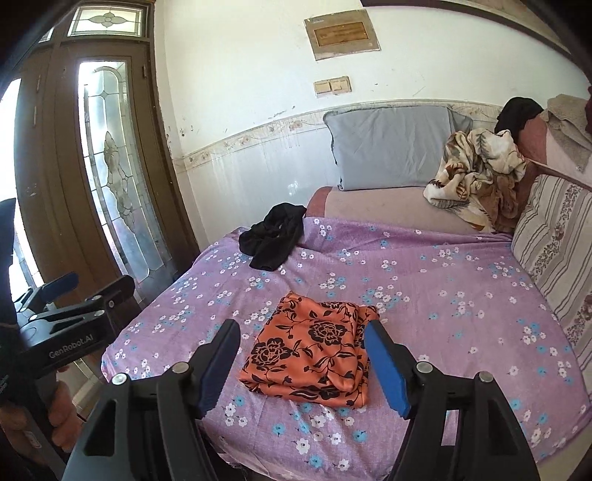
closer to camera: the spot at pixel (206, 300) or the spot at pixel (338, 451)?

The spot at pixel (338, 451)

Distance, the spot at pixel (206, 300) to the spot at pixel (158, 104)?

51.1 inches

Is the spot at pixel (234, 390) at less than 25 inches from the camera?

Yes

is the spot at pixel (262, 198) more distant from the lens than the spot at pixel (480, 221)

Yes

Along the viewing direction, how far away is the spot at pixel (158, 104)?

38.4 inches

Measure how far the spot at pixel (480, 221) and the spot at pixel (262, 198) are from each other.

42.1 inches

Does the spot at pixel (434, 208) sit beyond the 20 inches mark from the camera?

Yes

